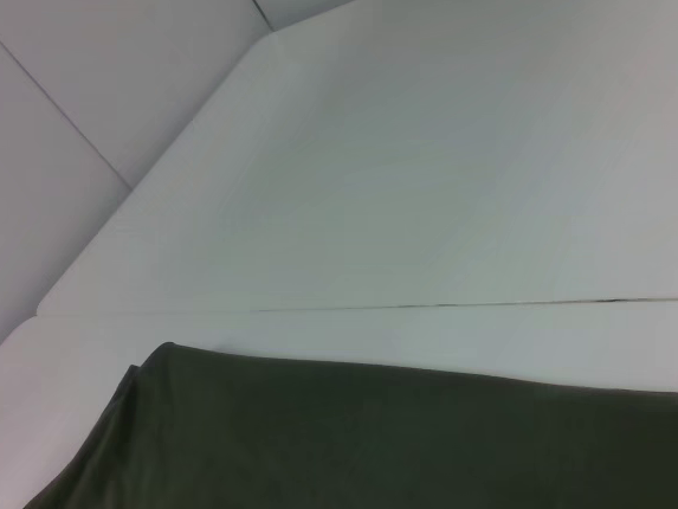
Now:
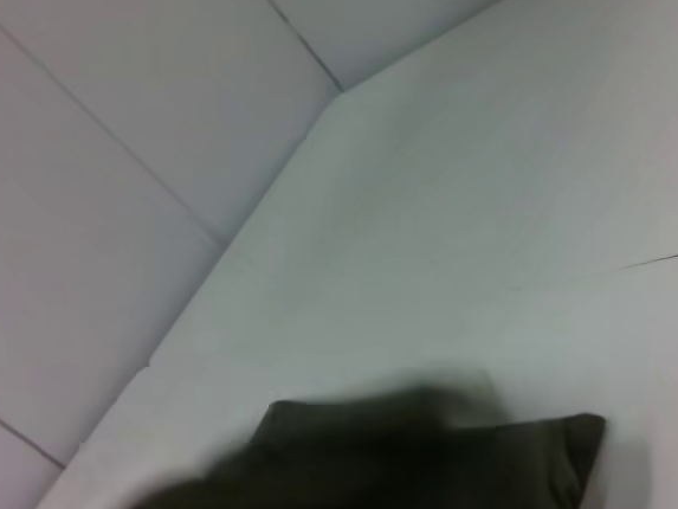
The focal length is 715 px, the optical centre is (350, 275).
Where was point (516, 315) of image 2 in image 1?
[441, 333]
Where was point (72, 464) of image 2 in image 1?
out of view
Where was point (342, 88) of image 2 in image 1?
[272, 26]
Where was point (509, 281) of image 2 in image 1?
[437, 291]
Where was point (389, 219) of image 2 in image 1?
[314, 193]
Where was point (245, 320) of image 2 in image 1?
[147, 280]
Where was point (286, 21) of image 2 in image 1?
out of view
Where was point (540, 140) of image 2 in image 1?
[480, 133]
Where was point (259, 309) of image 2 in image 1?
[164, 271]
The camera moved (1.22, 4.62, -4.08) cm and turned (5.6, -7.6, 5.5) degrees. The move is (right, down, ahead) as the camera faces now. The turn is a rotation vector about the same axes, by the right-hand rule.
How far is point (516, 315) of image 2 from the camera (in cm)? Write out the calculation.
Match in image 1: (441, 333)
Lens distortion: small
With the camera's turn undone = (441, 333) rotated by (-5.6, 7.6, -5.5) degrees = (550, 393)
Parallax in y = 393 - 315 = 78 px
Pixels from centre = 393 - 275 = 118 px
Depth = (focal length * move down - pixels from centre * move ahead) / parallax = (715 * 4.62 - 118 * (-4.08)) / 78 = (3303.3 - (-481.44)) / 78 = 3784.74 / 78 = 48.5 cm
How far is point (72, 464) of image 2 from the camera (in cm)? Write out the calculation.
Match in image 1: out of view, so can't triangulate
Depth by eye ≈ 86.1 cm
